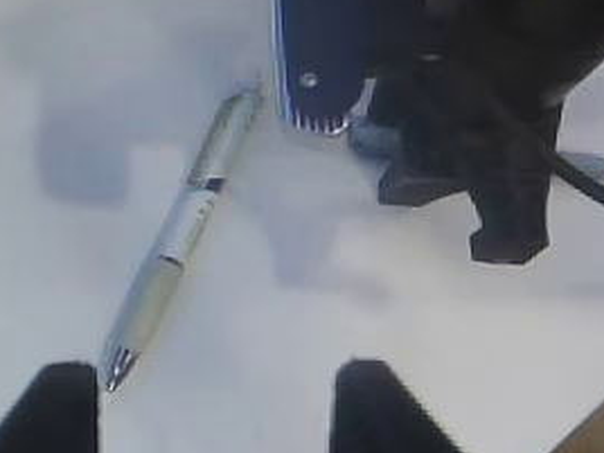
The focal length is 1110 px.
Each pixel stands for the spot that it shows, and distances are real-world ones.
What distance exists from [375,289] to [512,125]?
0.122 metres

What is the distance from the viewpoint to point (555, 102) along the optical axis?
0.370 m

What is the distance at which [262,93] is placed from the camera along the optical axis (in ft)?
1.542

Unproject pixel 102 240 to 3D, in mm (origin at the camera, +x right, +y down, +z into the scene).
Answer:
(-78, 5, 432)

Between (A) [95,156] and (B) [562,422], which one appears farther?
(B) [562,422]

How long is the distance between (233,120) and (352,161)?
0.057 metres

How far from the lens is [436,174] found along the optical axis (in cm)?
39.5

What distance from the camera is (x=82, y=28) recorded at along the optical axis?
17.88 inches

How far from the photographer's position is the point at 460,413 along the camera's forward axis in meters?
0.462

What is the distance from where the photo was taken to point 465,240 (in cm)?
48.5

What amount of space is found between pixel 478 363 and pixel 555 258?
63mm

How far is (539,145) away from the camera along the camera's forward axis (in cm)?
37.5

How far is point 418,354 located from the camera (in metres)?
0.463

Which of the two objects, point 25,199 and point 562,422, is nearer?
point 25,199

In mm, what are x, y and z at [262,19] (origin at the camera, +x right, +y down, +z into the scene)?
(-17, -91, 484)

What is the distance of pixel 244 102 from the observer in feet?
1.506

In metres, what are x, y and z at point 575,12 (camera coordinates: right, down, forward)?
(0.077, -0.061, 0.319)

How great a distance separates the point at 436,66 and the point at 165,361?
6.23 inches

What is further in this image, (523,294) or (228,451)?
(523,294)

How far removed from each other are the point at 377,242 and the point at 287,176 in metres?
0.047

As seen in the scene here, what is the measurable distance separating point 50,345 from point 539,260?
0.704 feet
